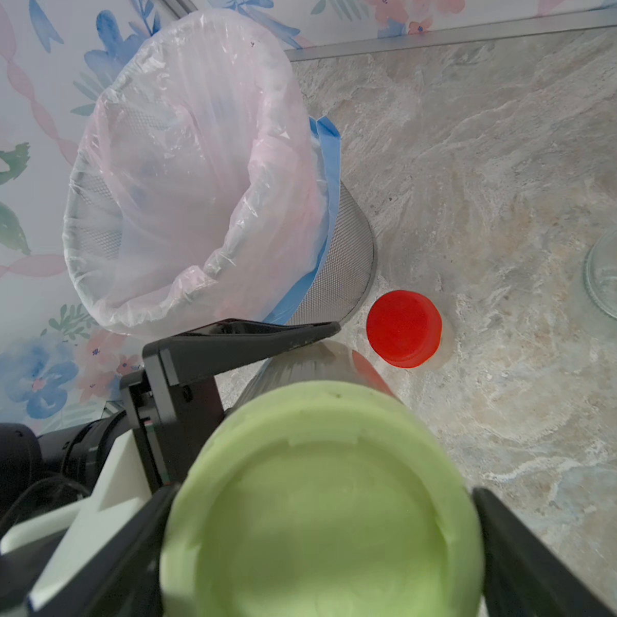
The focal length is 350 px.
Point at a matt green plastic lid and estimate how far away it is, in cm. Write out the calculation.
Pixel: (323, 519)
Opposite edges: (175, 498), (470, 498)
Size in the image = 470 − 175 = 295 px
True size ≈ 6.5 cm
Depth = focal length × true size / size in the image = 350 × 6.5 / 295 = 7.7 cm
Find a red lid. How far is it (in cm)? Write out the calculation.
Pixel: (405, 318)
Opposite edges: (366, 321), (441, 337)
Size in the image = √((441 − 366)² + (337 − 321)²) = 77 px
True size ≈ 7.2 cm
Depth = focal length × true size / size in the image = 350 × 7.2 / 77 = 32.7 cm
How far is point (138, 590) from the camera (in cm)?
7.3
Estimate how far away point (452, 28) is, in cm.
51.6
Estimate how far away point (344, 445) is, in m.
0.077
